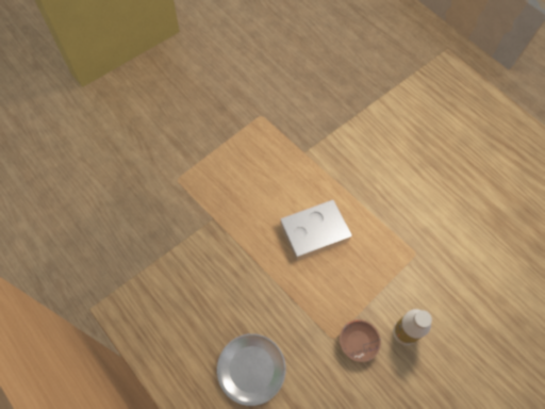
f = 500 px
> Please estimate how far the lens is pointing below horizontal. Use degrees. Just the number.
64
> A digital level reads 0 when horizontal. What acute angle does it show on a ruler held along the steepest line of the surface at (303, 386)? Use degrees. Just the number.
0
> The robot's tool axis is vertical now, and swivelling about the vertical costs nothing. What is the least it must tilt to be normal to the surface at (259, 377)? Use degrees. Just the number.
0
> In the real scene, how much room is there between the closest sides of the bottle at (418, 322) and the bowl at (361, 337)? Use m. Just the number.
0.03
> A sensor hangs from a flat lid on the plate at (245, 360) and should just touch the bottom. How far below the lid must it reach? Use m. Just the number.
0.01
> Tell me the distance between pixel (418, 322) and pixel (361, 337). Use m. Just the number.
0.14
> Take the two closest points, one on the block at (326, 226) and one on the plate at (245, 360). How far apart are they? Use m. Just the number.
0.17
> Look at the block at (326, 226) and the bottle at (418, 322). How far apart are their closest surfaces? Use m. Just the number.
0.19
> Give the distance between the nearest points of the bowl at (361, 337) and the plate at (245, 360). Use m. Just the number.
0.11
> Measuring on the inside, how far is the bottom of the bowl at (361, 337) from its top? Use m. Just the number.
0.02
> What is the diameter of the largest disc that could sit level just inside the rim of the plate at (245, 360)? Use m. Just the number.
0.13
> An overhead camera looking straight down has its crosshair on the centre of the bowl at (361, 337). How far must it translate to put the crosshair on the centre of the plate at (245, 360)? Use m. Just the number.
0.22
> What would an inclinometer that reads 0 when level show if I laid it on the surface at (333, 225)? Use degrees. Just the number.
0
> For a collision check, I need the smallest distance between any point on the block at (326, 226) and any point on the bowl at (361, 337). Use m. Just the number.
0.16
